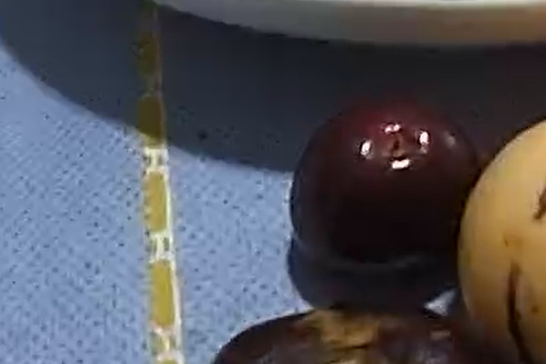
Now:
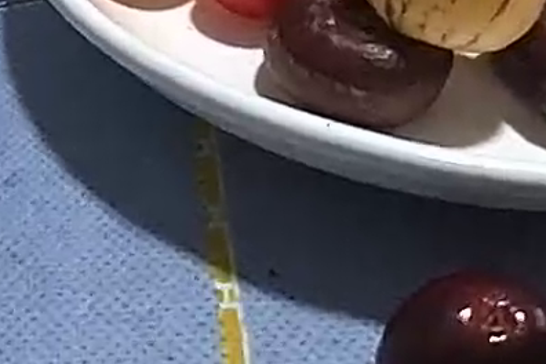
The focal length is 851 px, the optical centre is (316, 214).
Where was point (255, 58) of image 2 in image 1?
out of view
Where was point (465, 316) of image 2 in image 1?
[366, 145]
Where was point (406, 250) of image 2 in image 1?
[338, 103]
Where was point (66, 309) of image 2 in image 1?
[4, 186]
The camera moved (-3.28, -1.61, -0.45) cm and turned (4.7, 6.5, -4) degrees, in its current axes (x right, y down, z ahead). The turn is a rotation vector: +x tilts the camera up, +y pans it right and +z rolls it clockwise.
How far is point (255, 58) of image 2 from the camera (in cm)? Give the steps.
Same point in image 1: out of view, so can't triangulate
Depth ~ 19.8 cm
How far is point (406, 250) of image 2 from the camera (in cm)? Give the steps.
Same point in image 1: (338, 103)
Lens distortion: small
Corrected for the turn = (338, 103) rotated by (-4.7, -6.5, 4) degrees = (247, 172)
Parallax in x = 247 - 406 = -159 px
Pixels from centre = 247 - 316 = -69 px
Depth = (focal length * move right - pixels from centre * move ahead) / parallax = (851 * (-3.28) - (-69) * (-0.45)) / (-159) = (-2791.28 - 31.05) / (-159) = -2822.33 / (-159) = 17.8 cm
